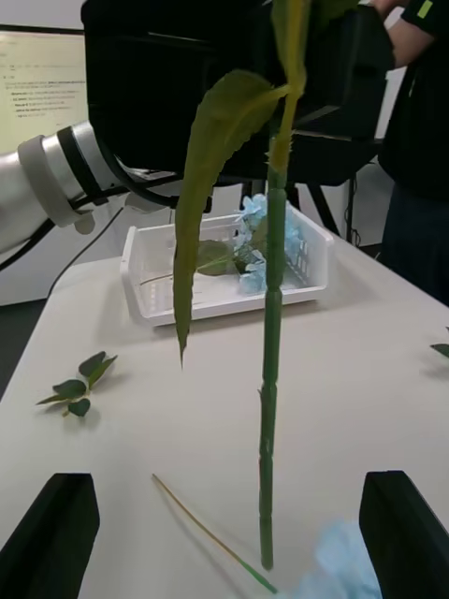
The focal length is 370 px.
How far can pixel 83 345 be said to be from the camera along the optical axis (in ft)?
2.07

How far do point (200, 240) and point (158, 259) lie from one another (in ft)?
0.34

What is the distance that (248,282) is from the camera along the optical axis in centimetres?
72.3

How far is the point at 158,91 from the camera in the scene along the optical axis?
0.15 meters

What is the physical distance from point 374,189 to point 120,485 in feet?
8.42

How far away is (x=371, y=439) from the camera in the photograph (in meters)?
0.41

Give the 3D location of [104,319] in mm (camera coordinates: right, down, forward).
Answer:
(-221, 36, 703)

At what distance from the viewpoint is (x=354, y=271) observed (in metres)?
0.77

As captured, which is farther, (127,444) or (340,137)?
(127,444)

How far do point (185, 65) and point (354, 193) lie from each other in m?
2.57

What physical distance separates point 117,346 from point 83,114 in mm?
1522

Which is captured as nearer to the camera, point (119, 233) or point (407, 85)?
point (407, 85)

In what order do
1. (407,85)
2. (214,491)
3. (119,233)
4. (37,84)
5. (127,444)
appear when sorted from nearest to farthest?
1. (214,491)
2. (127,444)
3. (407,85)
4. (37,84)
5. (119,233)

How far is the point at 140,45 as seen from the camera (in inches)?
5.54

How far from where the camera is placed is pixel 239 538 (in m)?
0.33

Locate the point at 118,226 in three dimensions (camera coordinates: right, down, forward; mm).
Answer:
(-629, -464, 2280)

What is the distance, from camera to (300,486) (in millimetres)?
366

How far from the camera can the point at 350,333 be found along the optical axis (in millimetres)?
582

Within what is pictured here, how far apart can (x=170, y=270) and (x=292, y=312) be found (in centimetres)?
32.1

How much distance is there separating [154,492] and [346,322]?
1.310 feet

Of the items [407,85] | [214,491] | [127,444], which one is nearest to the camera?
[214,491]

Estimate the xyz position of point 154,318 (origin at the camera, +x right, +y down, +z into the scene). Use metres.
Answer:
(-0.108, 0.030, 0.612)

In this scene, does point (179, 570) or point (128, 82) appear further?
point (179, 570)
